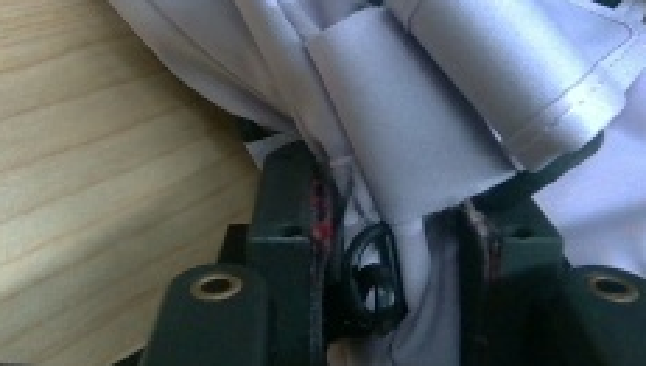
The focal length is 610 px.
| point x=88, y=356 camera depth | 3.9 inches. |
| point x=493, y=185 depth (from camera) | 3.3 inches. |
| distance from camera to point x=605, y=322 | 2.6 inches. |
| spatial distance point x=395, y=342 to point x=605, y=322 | 1.2 inches. |
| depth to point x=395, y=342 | 3.5 inches. |
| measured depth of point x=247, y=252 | 3.0 inches. |
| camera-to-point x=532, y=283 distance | 3.0 inches. |
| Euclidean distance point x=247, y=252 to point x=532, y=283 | 1.4 inches. |
